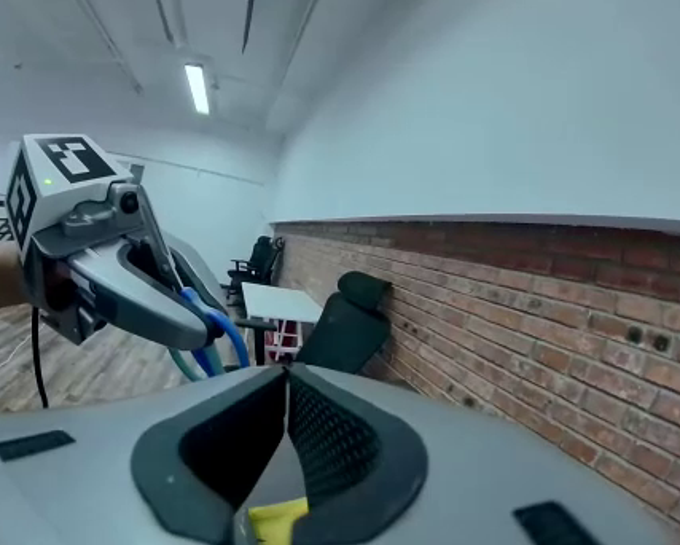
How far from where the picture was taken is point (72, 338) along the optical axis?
0.12 m

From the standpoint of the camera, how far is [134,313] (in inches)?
4.18

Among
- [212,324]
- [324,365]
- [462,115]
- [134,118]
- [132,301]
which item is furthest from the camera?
[134,118]

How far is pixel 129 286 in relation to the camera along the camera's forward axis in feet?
0.35

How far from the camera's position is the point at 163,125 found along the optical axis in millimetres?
2972

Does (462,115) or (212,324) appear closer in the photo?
(212,324)

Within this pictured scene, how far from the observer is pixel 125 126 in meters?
2.66

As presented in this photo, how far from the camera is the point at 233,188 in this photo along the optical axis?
3755 millimetres

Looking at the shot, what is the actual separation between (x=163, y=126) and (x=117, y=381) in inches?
161.60

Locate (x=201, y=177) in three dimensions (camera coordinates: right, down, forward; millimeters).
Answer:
(-2357, -1630, 3487)

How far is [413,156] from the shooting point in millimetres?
928

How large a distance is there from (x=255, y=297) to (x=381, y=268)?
925 mm

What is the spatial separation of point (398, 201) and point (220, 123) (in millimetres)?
4049

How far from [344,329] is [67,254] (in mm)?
1148

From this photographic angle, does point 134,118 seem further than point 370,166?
Yes

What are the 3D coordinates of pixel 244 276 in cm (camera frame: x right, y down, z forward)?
(-146.6, 8.2, 352.8)

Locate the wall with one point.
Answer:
(574, 301)

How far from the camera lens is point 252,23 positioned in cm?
144.5
